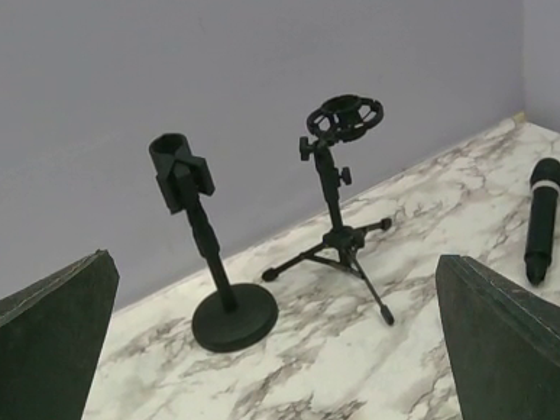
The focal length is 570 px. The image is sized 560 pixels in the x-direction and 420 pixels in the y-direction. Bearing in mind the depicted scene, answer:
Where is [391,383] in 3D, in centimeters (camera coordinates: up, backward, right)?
(-17.9, -58.7, 11.6)

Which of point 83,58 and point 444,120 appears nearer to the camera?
point 83,58

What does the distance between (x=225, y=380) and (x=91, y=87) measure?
37.0cm

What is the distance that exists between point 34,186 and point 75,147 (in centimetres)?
6.7

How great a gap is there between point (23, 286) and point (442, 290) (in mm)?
690

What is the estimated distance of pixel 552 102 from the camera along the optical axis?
0.948 m

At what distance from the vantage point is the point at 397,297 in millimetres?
686

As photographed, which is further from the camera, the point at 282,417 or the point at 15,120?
the point at 15,120

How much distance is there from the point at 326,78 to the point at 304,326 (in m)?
0.348

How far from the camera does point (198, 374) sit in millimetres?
660

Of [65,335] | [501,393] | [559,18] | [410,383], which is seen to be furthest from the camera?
[559,18]

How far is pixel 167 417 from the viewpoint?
0.619 m

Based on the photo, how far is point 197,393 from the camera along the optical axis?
636mm

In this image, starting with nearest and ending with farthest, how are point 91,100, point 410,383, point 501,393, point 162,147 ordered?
1. point 501,393
2. point 410,383
3. point 162,147
4. point 91,100

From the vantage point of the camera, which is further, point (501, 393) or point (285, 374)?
point (285, 374)

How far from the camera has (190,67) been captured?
0.708 meters

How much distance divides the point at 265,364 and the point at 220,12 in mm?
425

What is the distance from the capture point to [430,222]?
0.796m

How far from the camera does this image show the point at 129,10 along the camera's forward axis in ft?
2.134

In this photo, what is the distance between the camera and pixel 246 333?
67.6cm

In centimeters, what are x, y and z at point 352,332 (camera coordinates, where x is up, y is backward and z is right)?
(-14.2, -65.8, 8.4)

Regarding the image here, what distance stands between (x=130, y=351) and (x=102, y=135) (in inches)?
10.60

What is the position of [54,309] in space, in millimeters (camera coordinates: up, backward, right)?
(-20, -118, -46)
